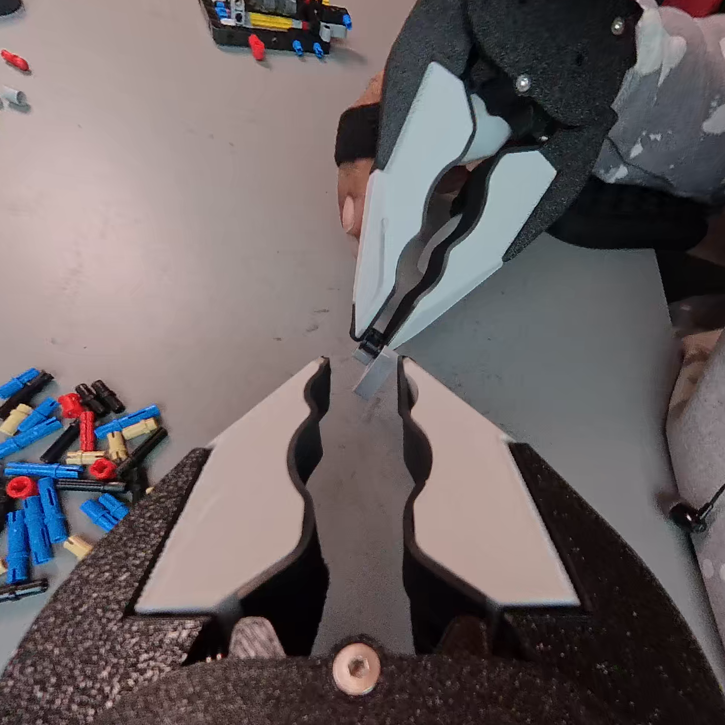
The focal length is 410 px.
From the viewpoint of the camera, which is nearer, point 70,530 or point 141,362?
point 70,530

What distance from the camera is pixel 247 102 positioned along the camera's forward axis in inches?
11.83

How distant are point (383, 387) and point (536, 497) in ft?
0.426

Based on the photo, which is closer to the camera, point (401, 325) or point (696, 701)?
point (696, 701)

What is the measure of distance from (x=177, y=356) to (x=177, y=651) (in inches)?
6.14

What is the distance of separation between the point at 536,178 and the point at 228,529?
0.173m

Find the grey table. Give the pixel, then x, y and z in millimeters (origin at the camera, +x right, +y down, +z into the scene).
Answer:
[152, 236], at (-109, -63, 225)

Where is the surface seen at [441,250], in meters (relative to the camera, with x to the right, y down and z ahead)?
(0.033, -0.045, 0.176)

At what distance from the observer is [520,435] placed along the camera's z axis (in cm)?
20.6

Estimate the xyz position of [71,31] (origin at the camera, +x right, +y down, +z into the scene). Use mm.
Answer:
(-189, -211, 298)

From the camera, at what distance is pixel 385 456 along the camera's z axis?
18.5 cm

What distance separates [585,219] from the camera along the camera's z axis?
11.28 inches

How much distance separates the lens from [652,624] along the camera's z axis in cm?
5.5

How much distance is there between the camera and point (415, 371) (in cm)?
12.5

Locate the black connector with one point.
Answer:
(374, 340)

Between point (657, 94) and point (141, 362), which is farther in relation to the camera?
point (657, 94)

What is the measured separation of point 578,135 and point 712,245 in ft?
1.173

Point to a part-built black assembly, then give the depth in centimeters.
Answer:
[273,10], 33.9 centimeters

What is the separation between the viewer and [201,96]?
29.2cm

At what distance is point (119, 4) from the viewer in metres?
0.326
